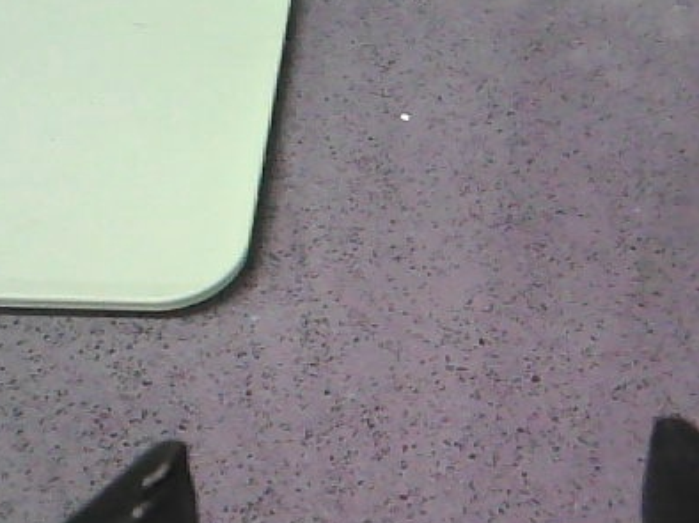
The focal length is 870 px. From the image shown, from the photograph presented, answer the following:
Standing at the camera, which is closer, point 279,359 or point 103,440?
point 103,440

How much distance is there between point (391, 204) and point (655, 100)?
0.163 meters

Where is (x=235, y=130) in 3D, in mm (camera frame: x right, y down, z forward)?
(-57, -65, 439)

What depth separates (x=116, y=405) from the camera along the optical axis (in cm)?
34.0

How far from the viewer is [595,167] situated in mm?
423

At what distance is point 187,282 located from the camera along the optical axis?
1.211ft

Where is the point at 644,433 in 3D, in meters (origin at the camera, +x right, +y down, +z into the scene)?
(0.112, 0.066, 0.327)

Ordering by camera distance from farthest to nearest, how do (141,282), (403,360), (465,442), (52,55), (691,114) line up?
(52,55), (691,114), (141,282), (403,360), (465,442)

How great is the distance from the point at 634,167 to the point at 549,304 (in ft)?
0.330

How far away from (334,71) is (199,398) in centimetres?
20.9

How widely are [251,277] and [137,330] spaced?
2.02 inches

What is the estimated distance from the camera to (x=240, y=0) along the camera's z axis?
1.681ft

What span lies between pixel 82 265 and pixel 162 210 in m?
0.043

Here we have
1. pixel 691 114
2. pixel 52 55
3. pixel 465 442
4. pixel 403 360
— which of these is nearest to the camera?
pixel 465 442

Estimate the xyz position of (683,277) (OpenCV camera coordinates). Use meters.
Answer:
(0.147, 0.007, 0.377)

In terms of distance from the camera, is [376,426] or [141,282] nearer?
[376,426]

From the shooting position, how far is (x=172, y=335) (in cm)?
36.0

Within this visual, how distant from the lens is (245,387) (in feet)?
1.129

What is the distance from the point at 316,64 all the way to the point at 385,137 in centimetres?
6.9

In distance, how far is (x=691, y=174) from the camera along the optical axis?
41.9 cm

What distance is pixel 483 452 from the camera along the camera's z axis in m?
0.323

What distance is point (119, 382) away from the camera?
13.65 inches

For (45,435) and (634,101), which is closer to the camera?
(45,435)
